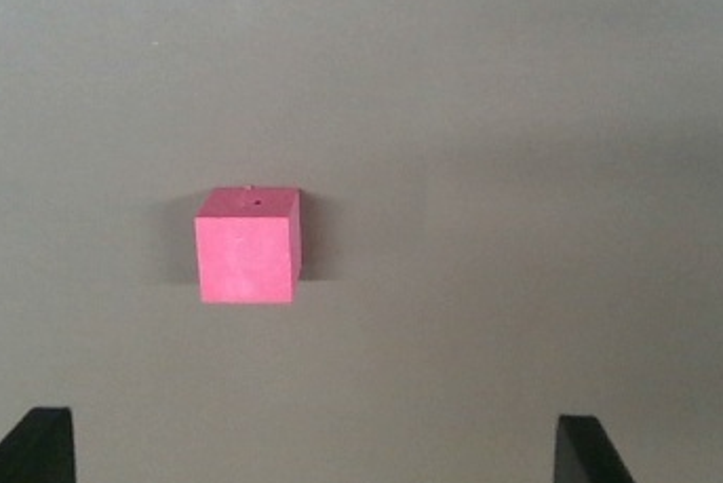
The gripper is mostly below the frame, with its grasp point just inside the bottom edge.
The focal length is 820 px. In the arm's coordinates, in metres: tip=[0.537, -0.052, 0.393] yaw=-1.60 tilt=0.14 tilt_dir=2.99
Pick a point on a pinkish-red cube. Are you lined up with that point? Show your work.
Pinkish-red cube: pixel (245, 226)
Going straight down, the gripper lands at: (361, 112)
Offset right in the image ≈ -0.073 m
Offset up in the image ≈ -0.061 m
Image right, in the arm's axes = (cos(yaw), sin(yaw)) = (cos(-1.60), sin(-1.60)) = (-0.029, -1.000)
Image up, in the arm's axes = (-sin(yaw), cos(yaw)) = (1.000, -0.029)
Move = offset right · image right + offset up · image up = -0.073 · (-0.029, -1.000) + (-0.061) · (1.000, -0.029) = (-0.059, 0.075) m
Goal = tip + move = (0.537, -0.052) + (-0.059, 0.075) = (0.478, 0.023) m
Length of the move = √((-0.059)² + 0.075²) = 0.095 m
Lined up (within 0.02 m)? 0.095 ≥ 0.02, so no
